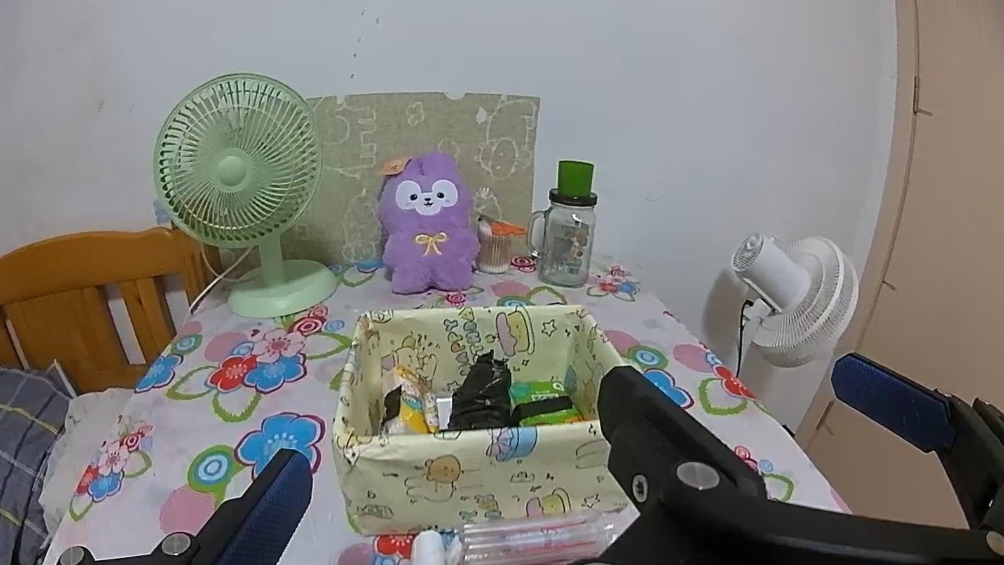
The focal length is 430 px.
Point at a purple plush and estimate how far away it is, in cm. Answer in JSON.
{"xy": [423, 201], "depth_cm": 58.7}
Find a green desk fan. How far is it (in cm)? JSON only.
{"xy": [236, 161], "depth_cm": 38.6}
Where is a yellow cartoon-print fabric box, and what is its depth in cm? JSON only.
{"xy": [399, 483], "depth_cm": 23.2}
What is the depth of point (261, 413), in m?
0.369
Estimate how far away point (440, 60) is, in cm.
57.0
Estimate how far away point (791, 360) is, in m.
0.686
